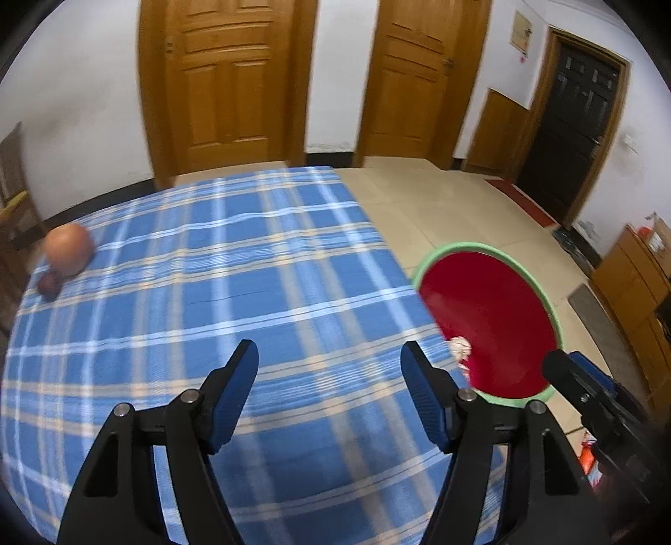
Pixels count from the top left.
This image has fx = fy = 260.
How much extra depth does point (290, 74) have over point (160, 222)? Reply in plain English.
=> That's about 90.7 centimeters.
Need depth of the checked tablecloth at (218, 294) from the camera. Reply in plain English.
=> 22.3 centimeters, roughly.
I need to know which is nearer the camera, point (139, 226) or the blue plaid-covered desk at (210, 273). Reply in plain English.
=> Pretty sure it's the blue plaid-covered desk at (210, 273).
